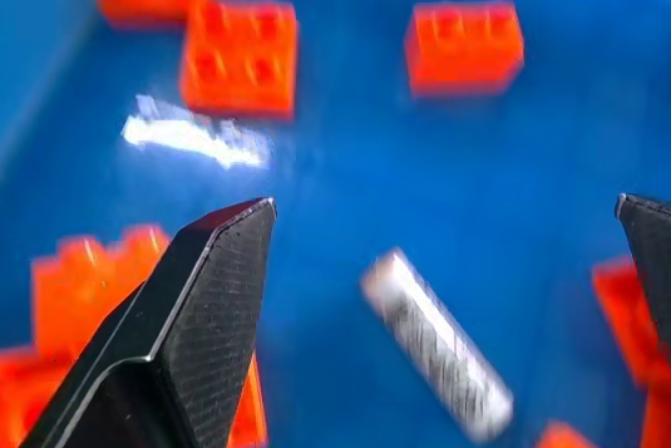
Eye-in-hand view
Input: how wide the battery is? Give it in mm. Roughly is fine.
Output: 17
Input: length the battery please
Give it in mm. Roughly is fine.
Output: 59
